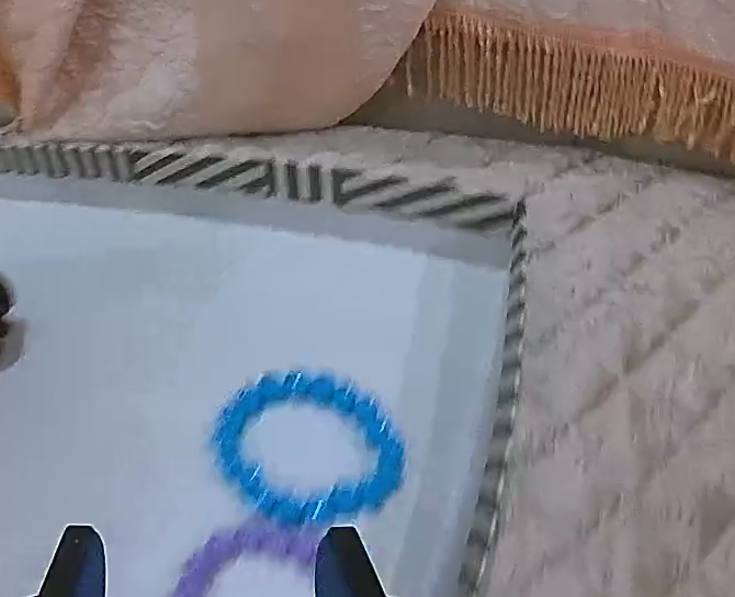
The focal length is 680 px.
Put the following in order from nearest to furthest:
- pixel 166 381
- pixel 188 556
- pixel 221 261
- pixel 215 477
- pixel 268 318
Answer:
1. pixel 188 556
2. pixel 215 477
3. pixel 166 381
4. pixel 268 318
5. pixel 221 261

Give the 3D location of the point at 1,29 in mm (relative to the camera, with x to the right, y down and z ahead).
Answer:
(-214, -175, 352)

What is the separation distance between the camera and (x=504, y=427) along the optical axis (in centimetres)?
20.0

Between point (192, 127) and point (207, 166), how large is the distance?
85 mm

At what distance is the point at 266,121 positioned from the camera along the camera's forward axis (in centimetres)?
36.4

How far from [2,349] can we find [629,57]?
32.6 cm

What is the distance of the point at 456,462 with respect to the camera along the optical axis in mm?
226

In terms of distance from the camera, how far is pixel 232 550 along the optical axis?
198 mm

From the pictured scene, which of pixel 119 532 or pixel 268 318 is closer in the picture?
pixel 119 532

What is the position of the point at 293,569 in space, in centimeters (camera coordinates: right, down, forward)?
(-2.1, 8.3, 19.7)

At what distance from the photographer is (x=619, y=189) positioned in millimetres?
339

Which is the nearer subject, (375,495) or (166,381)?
(375,495)

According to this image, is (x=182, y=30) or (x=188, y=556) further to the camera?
(x=182, y=30)

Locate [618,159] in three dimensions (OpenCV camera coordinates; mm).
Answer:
(143, -78, 359)

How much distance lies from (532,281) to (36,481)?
0.217 metres

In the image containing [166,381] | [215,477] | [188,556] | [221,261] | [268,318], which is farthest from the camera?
[221,261]

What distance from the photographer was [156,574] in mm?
194

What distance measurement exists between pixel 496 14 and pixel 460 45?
0.027 m

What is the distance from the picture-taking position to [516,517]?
0.214 m

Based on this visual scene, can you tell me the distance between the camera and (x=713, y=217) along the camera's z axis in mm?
327

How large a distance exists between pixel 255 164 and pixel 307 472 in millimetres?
139

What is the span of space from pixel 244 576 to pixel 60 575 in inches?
4.60

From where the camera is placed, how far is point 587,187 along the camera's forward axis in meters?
0.340
